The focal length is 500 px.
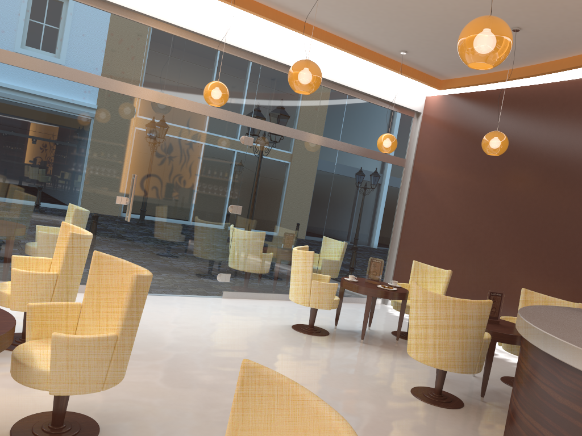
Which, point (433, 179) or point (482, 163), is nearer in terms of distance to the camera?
point (482, 163)

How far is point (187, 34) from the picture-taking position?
6.53 metres

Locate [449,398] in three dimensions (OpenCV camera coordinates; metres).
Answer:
(1.44, 1.65, 4.60)

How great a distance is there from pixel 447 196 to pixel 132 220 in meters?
4.98

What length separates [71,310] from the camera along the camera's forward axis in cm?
320

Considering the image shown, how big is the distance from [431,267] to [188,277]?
3.41 m

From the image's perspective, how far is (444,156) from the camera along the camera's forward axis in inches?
334

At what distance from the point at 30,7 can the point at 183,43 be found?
5.80 ft

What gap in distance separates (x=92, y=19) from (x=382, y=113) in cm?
474

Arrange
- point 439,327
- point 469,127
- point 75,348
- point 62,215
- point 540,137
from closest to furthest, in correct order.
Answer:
1. point 75,348
2. point 439,327
3. point 62,215
4. point 540,137
5. point 469,127

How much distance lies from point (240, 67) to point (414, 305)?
166 inches

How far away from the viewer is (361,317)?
302 inches

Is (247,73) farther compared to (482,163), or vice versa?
(482,163)

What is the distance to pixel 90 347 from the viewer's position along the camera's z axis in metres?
2.64

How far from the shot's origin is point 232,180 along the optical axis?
7163 millimetres

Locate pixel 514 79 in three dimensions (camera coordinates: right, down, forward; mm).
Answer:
(3254, -2019, 7352)

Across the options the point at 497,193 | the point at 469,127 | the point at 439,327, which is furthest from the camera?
the point at 469,127

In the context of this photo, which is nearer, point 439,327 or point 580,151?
point 439,327

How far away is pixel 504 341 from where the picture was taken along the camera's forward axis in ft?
15.4

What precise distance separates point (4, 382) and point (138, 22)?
4473mm

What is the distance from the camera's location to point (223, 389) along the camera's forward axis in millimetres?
3973

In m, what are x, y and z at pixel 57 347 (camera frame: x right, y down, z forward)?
(-1.19, 0.66, 2.57)

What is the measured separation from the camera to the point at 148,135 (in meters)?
6.43
